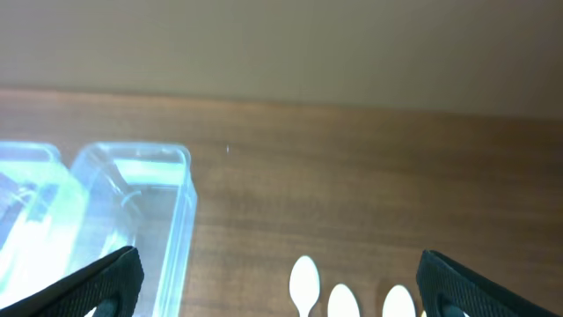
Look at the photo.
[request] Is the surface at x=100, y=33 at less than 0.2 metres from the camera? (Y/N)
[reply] N
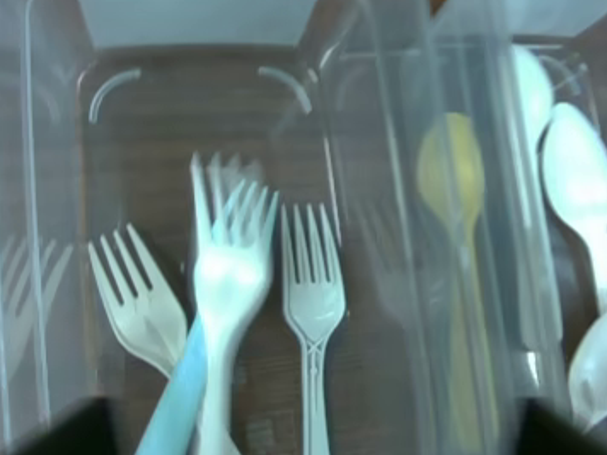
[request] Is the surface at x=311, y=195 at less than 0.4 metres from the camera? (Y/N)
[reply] Y
